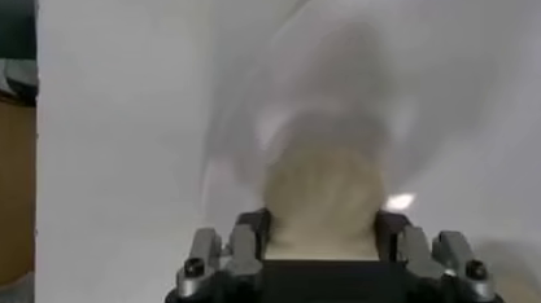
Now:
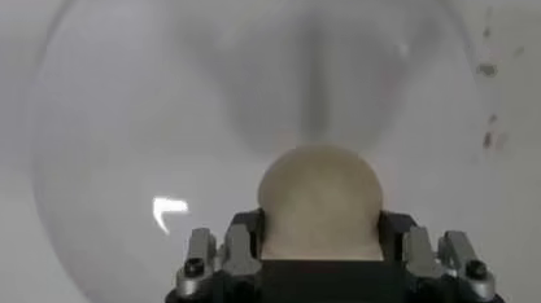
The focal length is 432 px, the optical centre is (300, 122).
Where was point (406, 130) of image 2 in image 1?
out of view
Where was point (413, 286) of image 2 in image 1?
on the gripper
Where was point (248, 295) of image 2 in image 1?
on the gripper
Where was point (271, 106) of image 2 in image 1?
[490, 176]
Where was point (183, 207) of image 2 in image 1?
hidden
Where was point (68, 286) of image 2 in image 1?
out of view
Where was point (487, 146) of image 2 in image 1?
out of view
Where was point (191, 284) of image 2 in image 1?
on the gripper
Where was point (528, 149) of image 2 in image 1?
out of view
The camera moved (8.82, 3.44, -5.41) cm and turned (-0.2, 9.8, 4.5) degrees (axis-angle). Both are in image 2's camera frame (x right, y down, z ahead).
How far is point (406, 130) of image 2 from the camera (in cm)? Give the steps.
Match in image 1: out of view, so can't triangulate
Depth ≈ 32.4 cm
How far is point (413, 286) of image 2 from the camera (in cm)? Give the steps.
Match in image 1: it moves with the camera, so can't triangulate
Depth ≈ 14.9 cm
